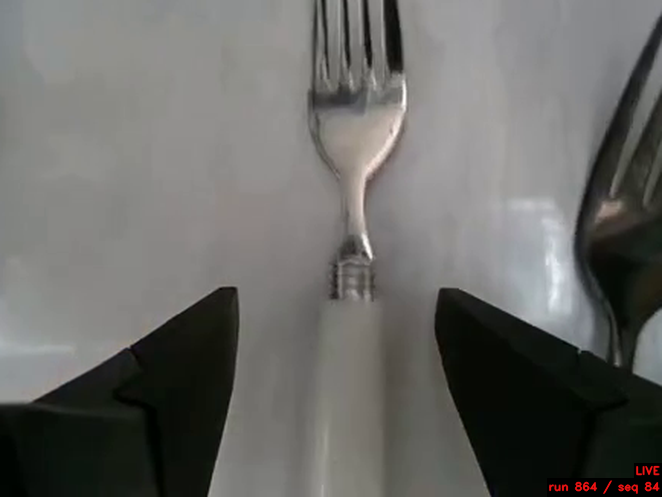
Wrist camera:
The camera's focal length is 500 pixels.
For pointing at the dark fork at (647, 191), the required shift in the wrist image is up.
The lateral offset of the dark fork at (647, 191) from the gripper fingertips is 61 millimeters to the right.
